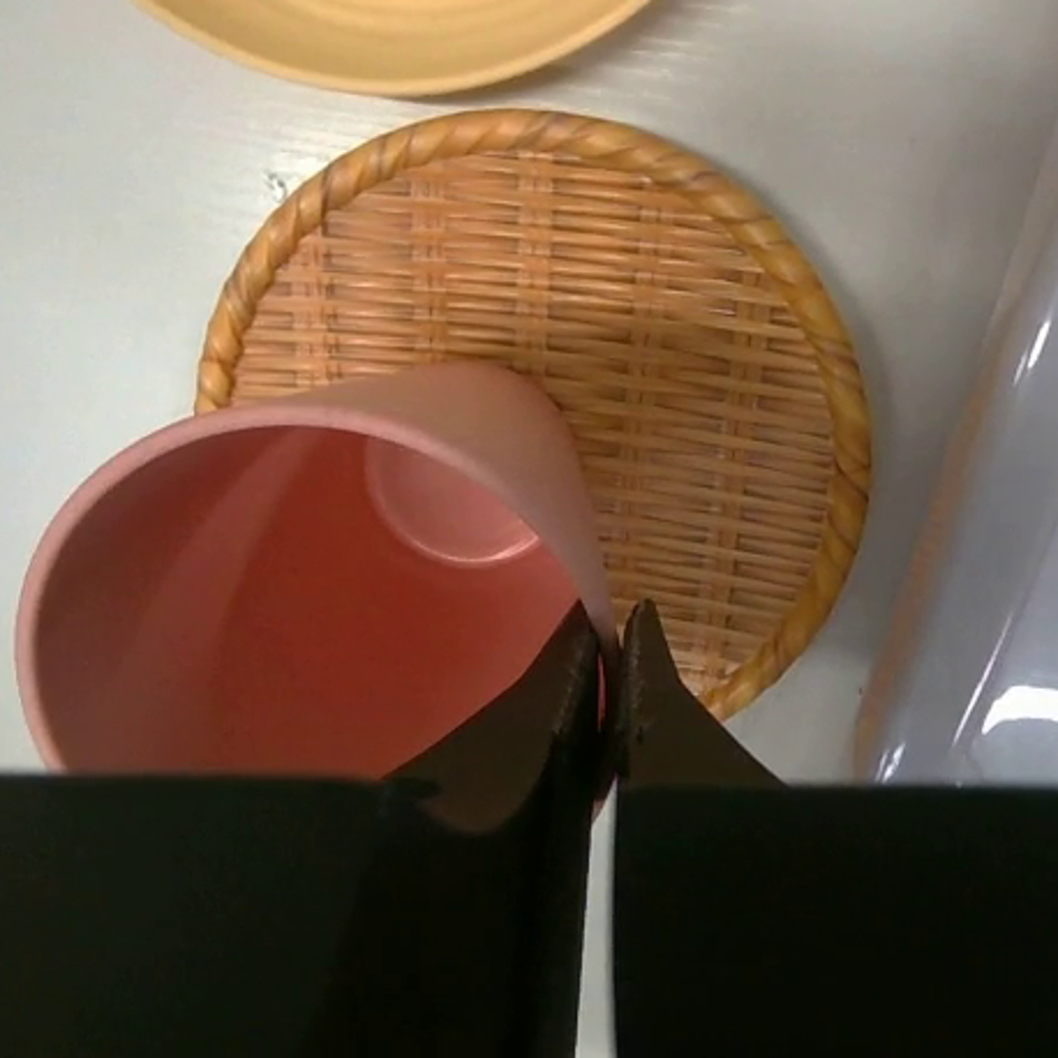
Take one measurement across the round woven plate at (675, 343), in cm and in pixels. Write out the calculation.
Actual span ≈ 16.4 cm
Edge pixels: (294, 192), (862, 525)
Apparent span = √((862 - 294)² + (525 - 192)²) = 658 px
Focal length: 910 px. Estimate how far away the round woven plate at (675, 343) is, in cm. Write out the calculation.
Distance = focal length × actual span / apparent span = 910 × 16.4 / 658 = 22.7 cm
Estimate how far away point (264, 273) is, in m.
0.226
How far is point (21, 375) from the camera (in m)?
0.259
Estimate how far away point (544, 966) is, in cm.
6.4
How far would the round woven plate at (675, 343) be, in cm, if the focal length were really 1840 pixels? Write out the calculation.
Distance = focal length × actual span / apparent span = 1840 × 16.4 / 658 = 45.9 cm
